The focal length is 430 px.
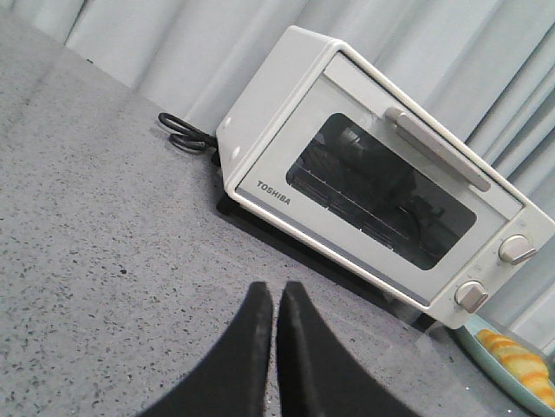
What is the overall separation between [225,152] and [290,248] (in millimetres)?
133

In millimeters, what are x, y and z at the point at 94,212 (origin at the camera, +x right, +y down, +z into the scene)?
(-130, 15, 305)

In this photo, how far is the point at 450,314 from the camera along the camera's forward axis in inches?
20.90

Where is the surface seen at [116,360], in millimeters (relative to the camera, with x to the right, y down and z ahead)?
(-79, 83, 211)

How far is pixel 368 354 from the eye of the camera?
1.292 ft

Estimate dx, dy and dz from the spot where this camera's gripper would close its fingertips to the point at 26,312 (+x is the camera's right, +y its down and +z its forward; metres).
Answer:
(-0.117, 0.023, 0.086)

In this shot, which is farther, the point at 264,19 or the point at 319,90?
the point at 264,19

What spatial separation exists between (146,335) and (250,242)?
20.2 centimetres

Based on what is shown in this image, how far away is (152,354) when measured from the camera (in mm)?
229

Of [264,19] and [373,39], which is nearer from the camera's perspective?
[264,19]

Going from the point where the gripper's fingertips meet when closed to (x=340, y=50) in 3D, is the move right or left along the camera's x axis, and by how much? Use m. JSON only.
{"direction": "right", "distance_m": 0.056}

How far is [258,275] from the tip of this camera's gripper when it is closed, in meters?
0.271

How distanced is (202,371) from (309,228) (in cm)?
38.1

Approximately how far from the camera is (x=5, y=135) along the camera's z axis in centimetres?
31.5

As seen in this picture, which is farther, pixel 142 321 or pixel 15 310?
pixel 142 321

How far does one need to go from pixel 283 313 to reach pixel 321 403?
1.43 inches

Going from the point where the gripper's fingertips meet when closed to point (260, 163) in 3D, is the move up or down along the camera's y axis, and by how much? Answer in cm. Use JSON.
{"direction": "up", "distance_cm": 6.0}

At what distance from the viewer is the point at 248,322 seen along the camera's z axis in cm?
8.8

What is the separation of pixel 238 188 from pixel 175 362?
8.24 inches

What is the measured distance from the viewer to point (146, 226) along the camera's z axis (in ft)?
1.094

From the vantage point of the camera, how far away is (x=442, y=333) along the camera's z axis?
1.992ft

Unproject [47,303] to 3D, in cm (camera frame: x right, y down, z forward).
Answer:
(-11.4, 5.5, 21.3)

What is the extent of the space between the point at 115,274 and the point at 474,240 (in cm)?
40.2

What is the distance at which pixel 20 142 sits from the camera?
1.048ft

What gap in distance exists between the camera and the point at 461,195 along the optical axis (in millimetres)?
465

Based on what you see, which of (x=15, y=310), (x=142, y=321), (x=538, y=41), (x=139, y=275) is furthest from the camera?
(x=538, y=41)

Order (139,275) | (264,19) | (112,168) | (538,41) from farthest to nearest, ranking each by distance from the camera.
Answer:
(538,41) → (264,19) → (112,168) → (139,275)
